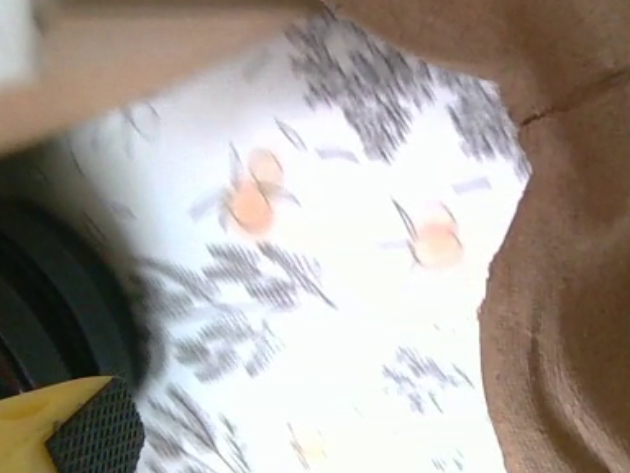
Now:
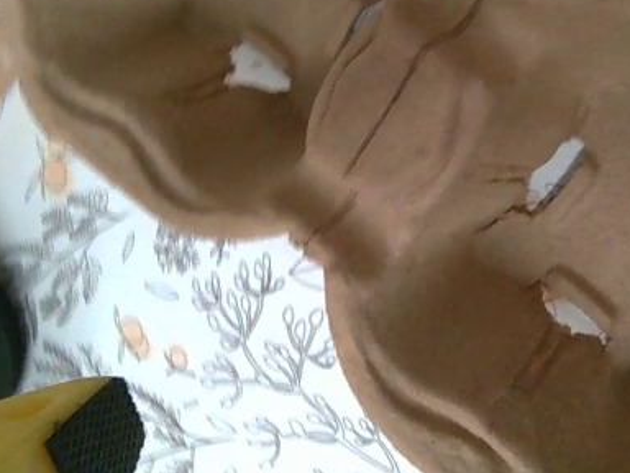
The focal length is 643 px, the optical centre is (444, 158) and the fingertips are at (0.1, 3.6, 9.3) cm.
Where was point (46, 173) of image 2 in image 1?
[237, 200]
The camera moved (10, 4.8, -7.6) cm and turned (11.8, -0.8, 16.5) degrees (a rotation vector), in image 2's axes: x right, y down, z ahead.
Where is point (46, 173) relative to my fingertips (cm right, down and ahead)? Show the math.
In image 1: (237, 200)
Lens distortion: small
With the camera's turn undone = (237, 200) rotated by (-11.8, 0.8, -16.5) degrees = (278, 394)
Parallax in x = 278 - 46 = 232 px
Pixels from centre = 278 - 444 = -166 px
Depth = (focal length * move right - pixels from centre * move ahead) / parallax = (643 * 10 - (-166) * (-7.6)) / 232 = (6430 - 1261.6) / 232 = 5168.4 / 232 = 22.3 cm
Right of the camera ≈ -14.0 cm
Down from the camera ≈ 0.5 cm
Offset = (right, down, depth) - fingertips = (-14.0, 0.5, 22.3) - (0.1, 3.6, 9.3) = (-14.1, -3.1, 13.0) cm
Between the fingers? no
